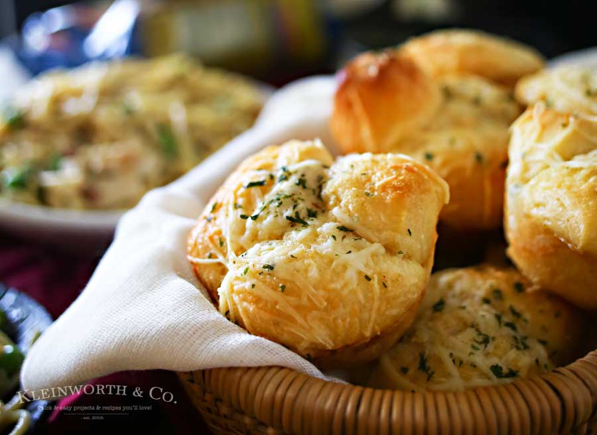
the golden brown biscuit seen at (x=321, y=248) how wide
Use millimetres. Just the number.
75
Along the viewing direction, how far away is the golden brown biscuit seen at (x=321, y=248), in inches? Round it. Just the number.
11
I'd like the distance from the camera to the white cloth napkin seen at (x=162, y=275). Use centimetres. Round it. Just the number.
30
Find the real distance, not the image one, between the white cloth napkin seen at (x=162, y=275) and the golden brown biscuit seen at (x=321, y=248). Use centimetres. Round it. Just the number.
6
